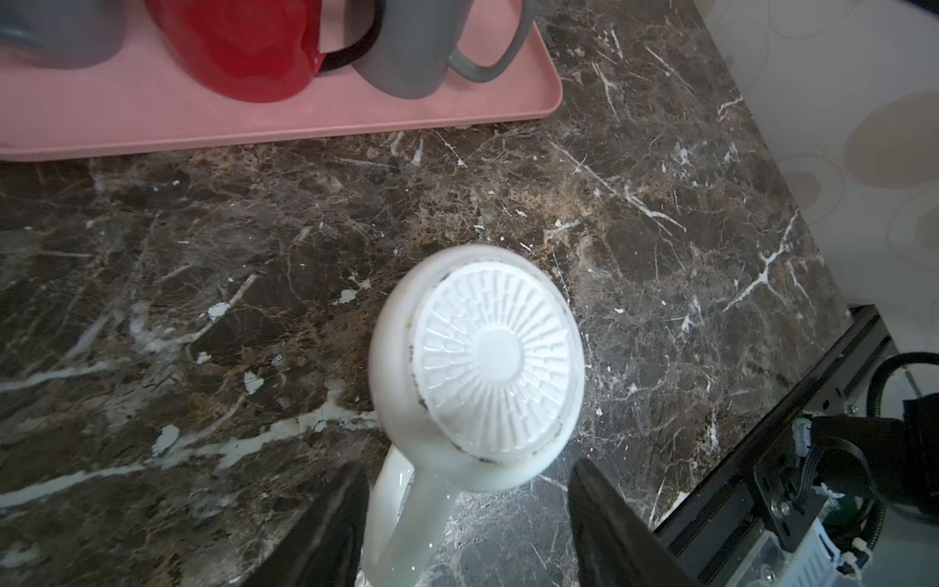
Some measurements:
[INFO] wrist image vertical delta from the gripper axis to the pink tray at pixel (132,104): Up: 0.093 metres
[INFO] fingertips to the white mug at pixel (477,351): 0.042 metres
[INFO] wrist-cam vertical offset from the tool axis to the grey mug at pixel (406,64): Up: 0.116 metres
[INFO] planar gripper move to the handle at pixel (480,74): Right: 0.011 metres, up: 0.112 metres
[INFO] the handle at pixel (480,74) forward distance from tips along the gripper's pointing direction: 0.208 metres
